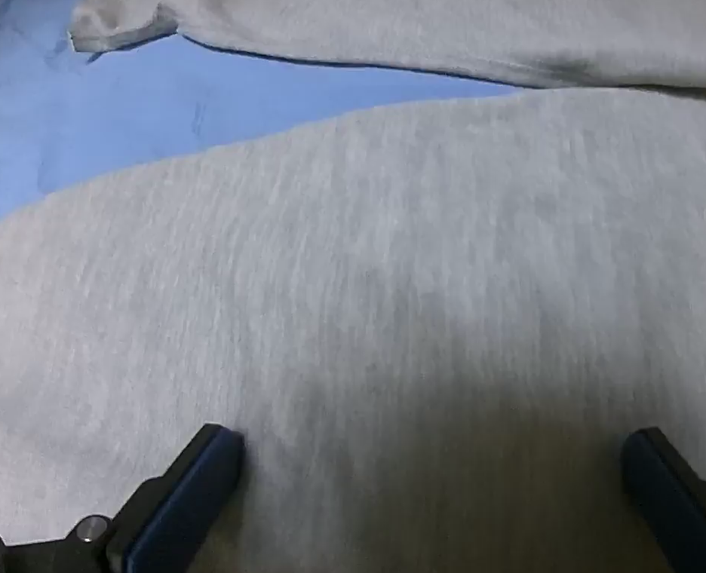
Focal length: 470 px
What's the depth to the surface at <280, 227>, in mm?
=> 120 mm.
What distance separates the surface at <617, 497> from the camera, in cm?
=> 8.1 cm.
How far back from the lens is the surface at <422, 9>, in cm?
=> 16.6 cm.
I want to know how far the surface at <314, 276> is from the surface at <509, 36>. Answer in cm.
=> 12.2 cm.
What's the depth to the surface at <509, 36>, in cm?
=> 15.2 cm.
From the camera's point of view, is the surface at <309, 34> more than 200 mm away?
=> No.
